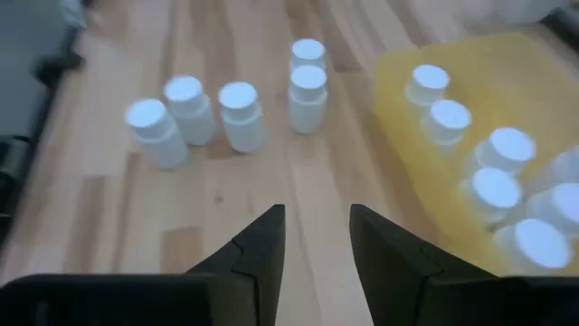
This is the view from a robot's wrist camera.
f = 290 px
Prompt: What distance separates the bottle near column 154, row 125 from the camera?
Response: 263 millimetres.

Prompt: Judging by the image, how wide do you think the bottle near column 154, row 125 is?
Response: 38 millimetres.

Prompt: What's the z-distance of the round cap near column 544, row 245 from the camera?
Response: 197 millimetres.

